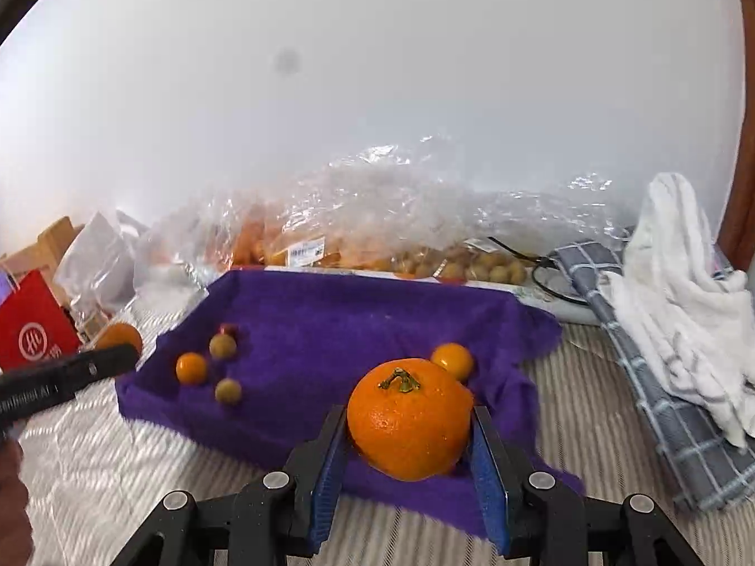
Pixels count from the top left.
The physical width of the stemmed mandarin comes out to 0.04 meters.
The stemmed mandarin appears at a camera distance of 0.10 meters.
